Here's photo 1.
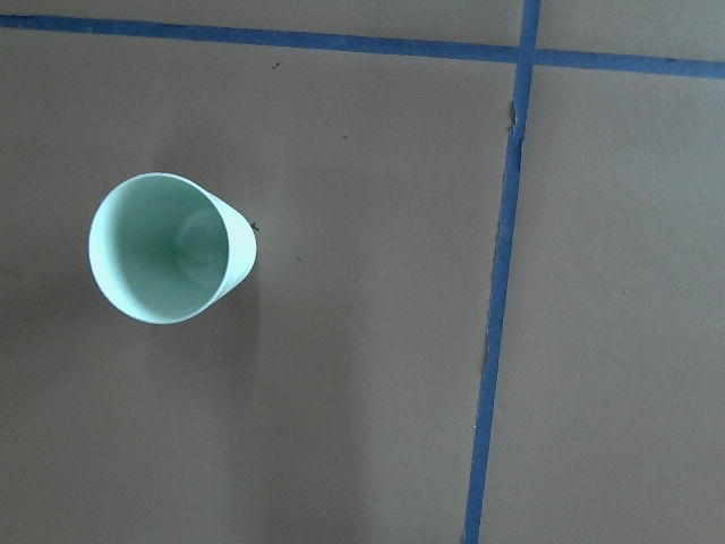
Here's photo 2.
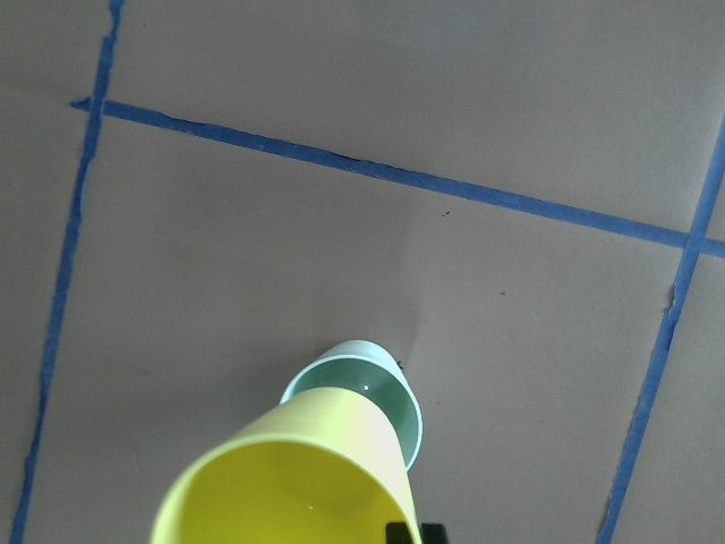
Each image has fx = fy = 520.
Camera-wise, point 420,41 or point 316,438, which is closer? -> point 316,438
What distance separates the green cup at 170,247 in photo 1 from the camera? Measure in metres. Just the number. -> 0.343
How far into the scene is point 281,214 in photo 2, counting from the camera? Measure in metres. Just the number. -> 0.347
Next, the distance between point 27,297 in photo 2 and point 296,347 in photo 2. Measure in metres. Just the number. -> 0.189
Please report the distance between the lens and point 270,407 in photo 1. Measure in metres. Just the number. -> 0.355
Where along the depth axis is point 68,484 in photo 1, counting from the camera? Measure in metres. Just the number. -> 0.368
